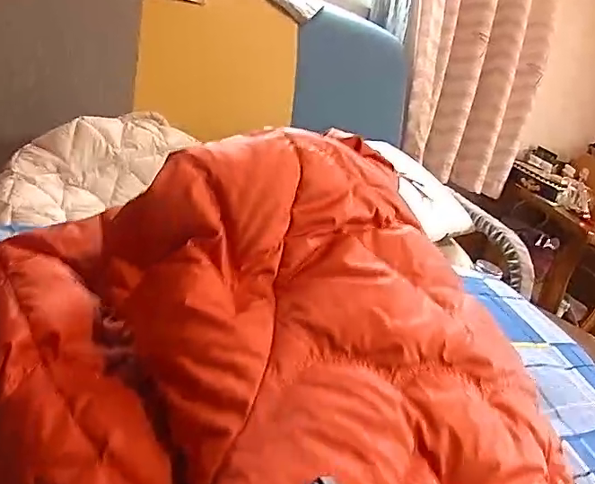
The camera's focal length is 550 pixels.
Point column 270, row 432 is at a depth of 17.1 cm.
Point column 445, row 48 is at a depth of 153.6 cm.
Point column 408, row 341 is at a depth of 23.0 cm.
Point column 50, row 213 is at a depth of 74.1 cm.
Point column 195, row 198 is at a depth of 22.9 cm.
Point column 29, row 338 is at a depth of 19.9 cm.
